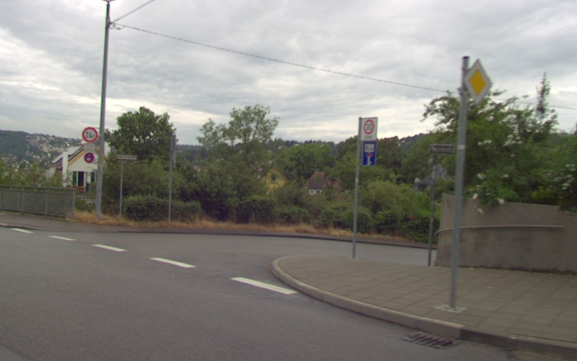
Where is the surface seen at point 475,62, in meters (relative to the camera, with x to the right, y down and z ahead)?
(2.19, -1.36, 6.19)

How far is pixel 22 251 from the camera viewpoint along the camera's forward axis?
1107cm

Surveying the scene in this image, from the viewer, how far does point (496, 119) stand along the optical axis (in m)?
12.1

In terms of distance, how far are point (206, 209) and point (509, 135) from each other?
1466 centimetres

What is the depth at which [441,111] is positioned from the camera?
41.9 feet

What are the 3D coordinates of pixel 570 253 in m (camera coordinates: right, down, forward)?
(4.74, 1.21, 9.04)

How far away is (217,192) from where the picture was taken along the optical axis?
22489mm

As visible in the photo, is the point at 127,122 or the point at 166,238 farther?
the point at 127,122

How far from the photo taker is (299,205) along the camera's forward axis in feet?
84.4

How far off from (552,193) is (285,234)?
13.1 m

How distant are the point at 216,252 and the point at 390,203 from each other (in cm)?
1643

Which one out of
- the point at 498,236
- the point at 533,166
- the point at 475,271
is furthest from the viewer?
the point at 533,166

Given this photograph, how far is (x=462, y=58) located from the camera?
616 centimetres

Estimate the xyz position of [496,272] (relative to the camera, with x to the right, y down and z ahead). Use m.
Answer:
(3.69, 1.60, 9.40)

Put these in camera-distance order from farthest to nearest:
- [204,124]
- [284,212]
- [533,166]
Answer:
[204,124] → [284,212] → [533,166]

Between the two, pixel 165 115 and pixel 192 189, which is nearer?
pixel 192 189

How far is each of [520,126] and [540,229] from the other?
11.2 feet

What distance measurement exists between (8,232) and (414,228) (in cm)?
1967

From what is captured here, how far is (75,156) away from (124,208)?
134 feet

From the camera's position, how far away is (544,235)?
9.29 meters

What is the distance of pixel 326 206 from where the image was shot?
2457 centimetres

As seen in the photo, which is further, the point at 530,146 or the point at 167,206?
the point at 167,206

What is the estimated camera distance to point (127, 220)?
1936cm
